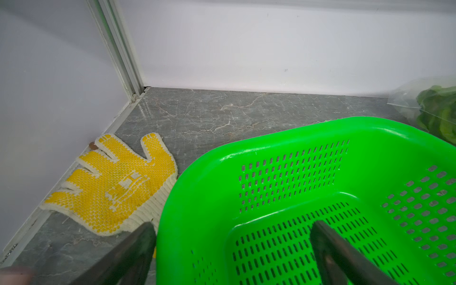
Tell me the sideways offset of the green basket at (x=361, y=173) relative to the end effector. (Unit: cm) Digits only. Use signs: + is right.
16.9
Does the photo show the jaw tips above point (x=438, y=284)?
Yes
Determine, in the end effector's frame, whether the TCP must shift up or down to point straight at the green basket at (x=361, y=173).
down
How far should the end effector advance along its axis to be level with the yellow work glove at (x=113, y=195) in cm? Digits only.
9.5
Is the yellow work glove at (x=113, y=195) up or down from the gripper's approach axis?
down
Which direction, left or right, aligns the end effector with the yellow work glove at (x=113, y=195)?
left
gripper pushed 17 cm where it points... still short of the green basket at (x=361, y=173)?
No
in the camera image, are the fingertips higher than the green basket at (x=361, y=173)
No
